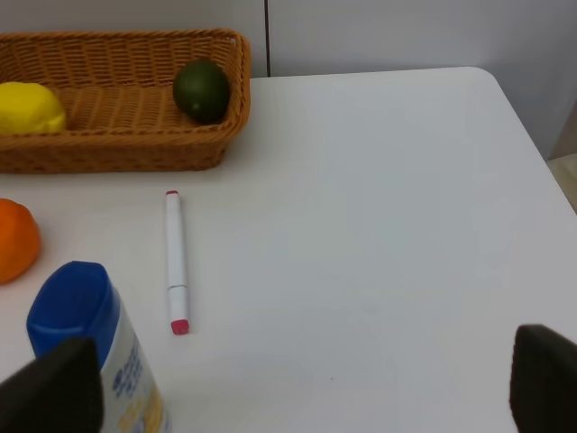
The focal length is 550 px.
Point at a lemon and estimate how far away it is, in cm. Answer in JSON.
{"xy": [28, 108], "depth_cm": 52.3}
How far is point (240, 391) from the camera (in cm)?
38.8
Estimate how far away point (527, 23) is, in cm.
66.0
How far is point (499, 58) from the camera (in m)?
0.692
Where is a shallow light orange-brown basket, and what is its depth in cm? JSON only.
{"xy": [117, 152], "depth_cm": 50.9}
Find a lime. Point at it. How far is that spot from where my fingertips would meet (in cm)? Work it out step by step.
Where the fingertips would meet: pixel (302, 355), depth ≈ 12.0 cm
Lime: pixel (201, 89), depth ≈ 54.5 cm
Forward = object depth - fingertip depth = 54.5 - 12.0 = 42.5 cm
Right of the fingertips ≈ -9.1 cm
Down from the fingertips ≈ -15.7 cm
Straight-line distance = sqrt(forward^2 + right^2 + down^2) = sqrt(42.5^2 + (-9.1)^2 + (-15.7)^2) = 46.2 cm
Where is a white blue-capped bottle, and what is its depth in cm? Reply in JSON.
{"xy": [79, 307], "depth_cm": 25.0}
